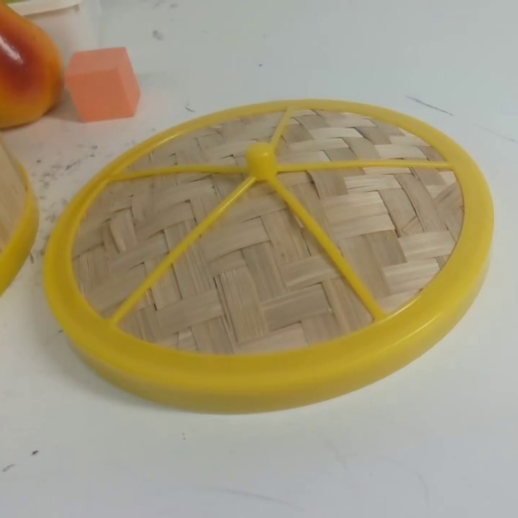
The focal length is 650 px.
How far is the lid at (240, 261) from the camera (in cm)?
30.0
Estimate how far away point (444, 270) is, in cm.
28.1
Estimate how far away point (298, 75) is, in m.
0.462
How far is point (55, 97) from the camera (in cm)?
43.8
